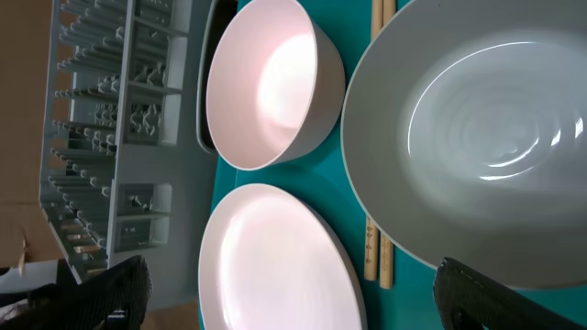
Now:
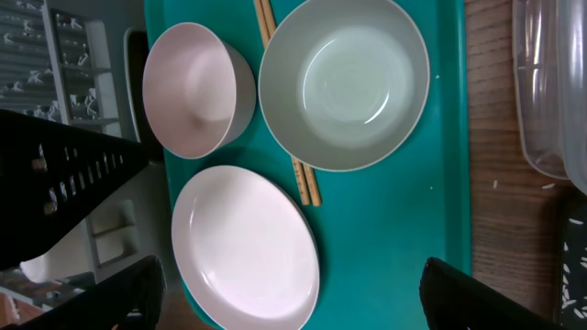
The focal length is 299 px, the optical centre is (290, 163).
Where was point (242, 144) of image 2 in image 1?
[307, 165]
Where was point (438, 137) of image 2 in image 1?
out of view
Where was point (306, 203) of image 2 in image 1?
[371, 277]
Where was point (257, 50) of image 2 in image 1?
[360, 48]
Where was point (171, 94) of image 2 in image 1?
[241, 83]
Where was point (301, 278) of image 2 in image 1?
out of view
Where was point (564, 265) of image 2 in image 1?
out of view
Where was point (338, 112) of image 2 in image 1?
[461, 162]
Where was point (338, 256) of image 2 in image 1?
out of view
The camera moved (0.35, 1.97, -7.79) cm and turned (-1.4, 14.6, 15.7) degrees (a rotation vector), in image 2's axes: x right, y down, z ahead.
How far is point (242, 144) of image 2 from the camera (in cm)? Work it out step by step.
In image 1: (307, 165)
Lens distortion: small
With the camera's turn undone = (307, 165) rotated by (1.4, -14.6, -15.7) degrees = (230, 164)
Shift in y = 164 − 144 = 20 px
Pixels from centre = 164 − 163 = 1 px
Depth = (focal length × move down − pixels from centre × move ahead) / shift = (299 × 1.97 − 1 × (-7.79)) / 20 = (589.03 − (-7.79)) / 20 = 596.82 / 20 = 29.8 cm
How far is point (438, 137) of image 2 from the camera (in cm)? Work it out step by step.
In image 1: out of view, so can't triangulate
Depth ≈ 21.6 cm
